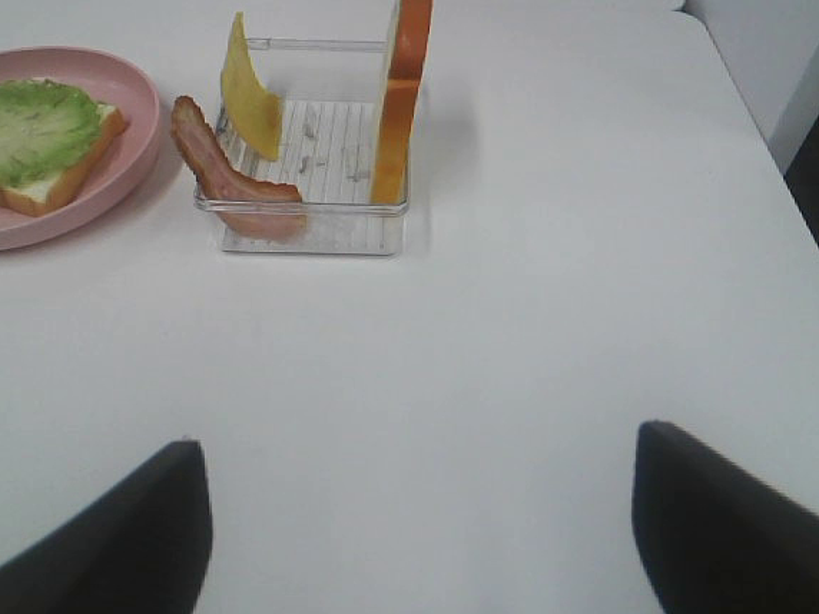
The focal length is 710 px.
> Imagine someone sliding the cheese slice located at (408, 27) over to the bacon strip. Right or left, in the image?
left
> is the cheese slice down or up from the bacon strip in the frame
up
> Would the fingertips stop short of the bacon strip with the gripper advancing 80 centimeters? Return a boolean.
false
